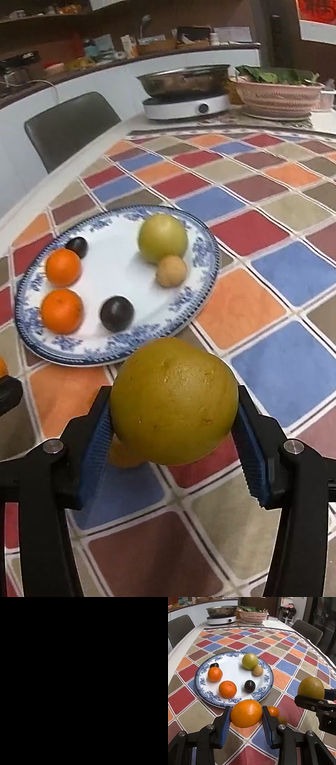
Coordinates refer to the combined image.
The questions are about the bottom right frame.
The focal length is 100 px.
(1) What's farther from the viewpoint: the small orange located at (273, 711) or the small tan fruit located at (258, 671)?
Solution: the small tan fruit
(2) how far away is the green apple located at (249, 661) from the camera in this shot
Measure in centimeters.
Solution: 27.2cm
(3) Set the gripper width for the small tan fruit located at (258, 671): how wide is it? Measure in centimeters.
Solution: 3.1cm
(4) Distance from the steel pan located at (221, 614) to the green apple located at (249, 661)? Measure in centimeters.
Solution: 60.4cm
